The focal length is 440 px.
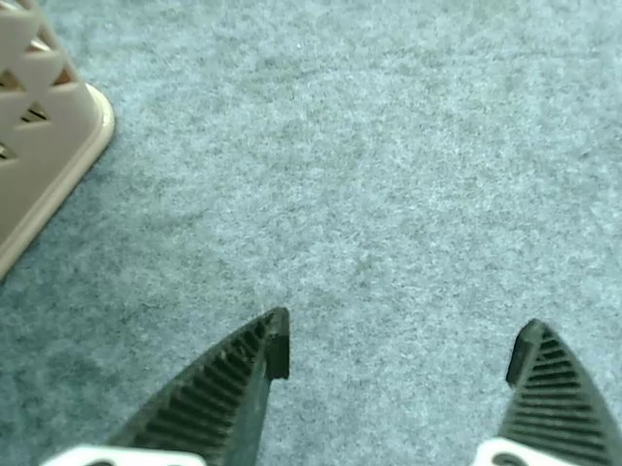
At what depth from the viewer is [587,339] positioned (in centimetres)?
17.0

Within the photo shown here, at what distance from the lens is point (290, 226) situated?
0.172m

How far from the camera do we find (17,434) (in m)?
0.142

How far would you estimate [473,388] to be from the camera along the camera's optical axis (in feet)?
0.526

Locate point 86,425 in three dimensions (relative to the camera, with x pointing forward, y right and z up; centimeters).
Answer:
(14.5, -7.8, -6.4)

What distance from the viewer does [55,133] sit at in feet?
0.494

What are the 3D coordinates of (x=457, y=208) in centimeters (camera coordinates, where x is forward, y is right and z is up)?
(18.2, 5.6, 1.0)

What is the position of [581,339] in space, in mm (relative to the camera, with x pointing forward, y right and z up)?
(170, 100, -41)

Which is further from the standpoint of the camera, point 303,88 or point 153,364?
point 303,88

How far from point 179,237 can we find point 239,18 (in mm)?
106

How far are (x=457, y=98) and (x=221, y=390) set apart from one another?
6.46 inches

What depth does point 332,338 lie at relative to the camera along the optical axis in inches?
6.35

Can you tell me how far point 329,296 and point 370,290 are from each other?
0.016m

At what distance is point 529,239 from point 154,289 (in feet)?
0.488

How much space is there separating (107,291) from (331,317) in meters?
0.082

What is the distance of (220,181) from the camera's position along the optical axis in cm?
17.5

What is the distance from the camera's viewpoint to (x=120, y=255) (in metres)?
0.163

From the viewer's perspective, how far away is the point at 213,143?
18.0 cm

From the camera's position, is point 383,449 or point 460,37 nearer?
point 383,449

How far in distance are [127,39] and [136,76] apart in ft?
0.064
